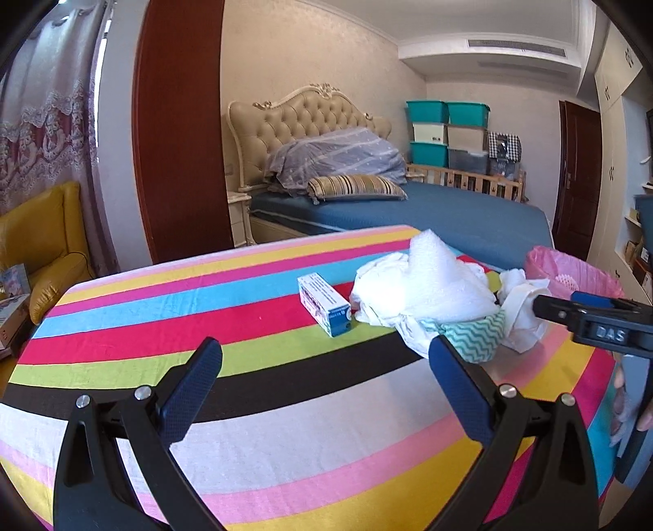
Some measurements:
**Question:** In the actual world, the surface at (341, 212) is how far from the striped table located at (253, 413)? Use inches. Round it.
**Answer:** It's about 46 in.

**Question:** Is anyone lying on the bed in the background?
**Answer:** No, nobody is.

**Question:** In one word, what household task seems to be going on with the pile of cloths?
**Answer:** Tidying

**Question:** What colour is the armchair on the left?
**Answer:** Mustard yellow

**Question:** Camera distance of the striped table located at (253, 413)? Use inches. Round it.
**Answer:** Somewhere near 7 in.

